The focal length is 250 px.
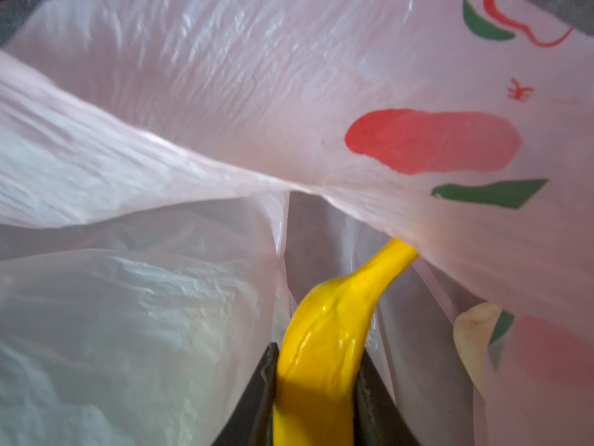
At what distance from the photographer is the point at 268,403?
0.218ft

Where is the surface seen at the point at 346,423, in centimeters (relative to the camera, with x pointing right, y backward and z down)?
(1.3, -6.2, 4.6)

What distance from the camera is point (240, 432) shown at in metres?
0.06

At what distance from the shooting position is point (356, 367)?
72mm

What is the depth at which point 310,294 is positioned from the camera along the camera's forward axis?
0.08 meters

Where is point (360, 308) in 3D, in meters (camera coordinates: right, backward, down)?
(0.019, -0.076, 0.024)

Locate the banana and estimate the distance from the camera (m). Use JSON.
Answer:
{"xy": [325, 332], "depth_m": 0.074}

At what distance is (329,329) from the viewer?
0.07 m

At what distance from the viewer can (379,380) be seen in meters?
0.07

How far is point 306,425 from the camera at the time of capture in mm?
68

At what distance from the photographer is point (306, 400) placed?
70 millimetres
